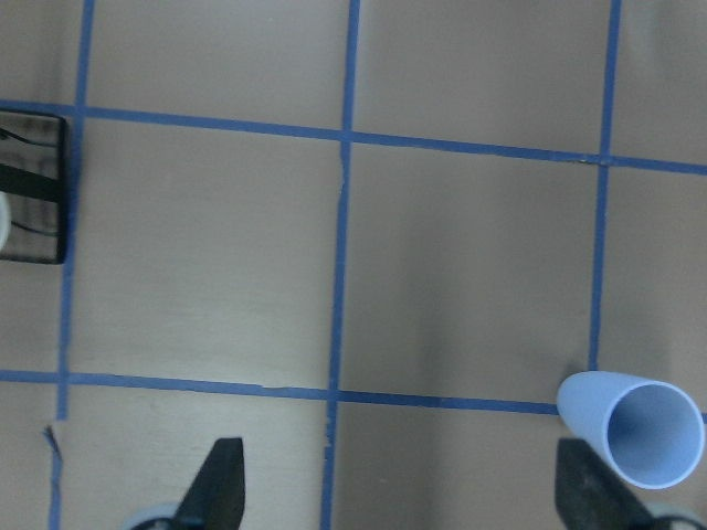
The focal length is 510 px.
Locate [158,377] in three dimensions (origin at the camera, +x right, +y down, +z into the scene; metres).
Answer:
(-0.184, 0.104, 0.471)

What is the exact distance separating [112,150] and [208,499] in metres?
0.437

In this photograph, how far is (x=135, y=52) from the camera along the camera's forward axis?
1.561 ft

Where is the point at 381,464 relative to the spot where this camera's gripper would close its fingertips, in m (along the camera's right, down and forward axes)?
(0.010, 0.129, 0.317)

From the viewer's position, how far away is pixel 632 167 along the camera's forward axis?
49.3 centimetres

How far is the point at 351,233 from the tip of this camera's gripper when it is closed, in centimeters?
33.3

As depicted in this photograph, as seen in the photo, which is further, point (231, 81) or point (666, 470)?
point (231, 81)

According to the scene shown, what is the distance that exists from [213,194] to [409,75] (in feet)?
0.710

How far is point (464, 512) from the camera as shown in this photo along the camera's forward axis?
47.9 cm

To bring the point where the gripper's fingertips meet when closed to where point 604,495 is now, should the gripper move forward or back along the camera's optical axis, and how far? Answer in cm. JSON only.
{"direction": "back", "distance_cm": 4.3}

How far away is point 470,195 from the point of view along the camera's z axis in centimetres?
48.6

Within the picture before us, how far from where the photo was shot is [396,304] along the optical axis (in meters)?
0.481

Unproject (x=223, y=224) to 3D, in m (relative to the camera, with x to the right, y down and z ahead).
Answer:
(-0.125, -0.037, 0.476)

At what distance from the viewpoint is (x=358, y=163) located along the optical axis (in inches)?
19.00

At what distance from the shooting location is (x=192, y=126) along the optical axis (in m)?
0.477

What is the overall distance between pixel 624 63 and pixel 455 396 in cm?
36.2

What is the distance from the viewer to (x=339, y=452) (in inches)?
18.73

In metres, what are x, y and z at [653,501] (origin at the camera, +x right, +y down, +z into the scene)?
(0.284, 0.230, 0.490)

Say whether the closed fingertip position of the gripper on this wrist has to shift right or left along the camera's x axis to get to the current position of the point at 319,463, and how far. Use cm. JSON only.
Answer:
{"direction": "left", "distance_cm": 4.8}

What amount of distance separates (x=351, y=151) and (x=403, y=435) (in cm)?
27.1

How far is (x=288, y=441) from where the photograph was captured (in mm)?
474

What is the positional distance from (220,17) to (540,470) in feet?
1.723

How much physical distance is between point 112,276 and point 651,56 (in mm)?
556

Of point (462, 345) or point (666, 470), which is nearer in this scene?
point (666, 470)
